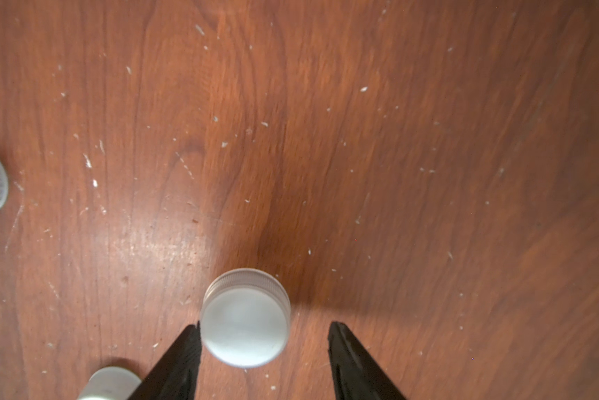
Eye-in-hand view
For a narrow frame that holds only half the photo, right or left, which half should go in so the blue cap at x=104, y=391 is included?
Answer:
Left
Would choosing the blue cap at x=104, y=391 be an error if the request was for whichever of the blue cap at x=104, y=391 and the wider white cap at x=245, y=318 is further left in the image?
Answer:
No
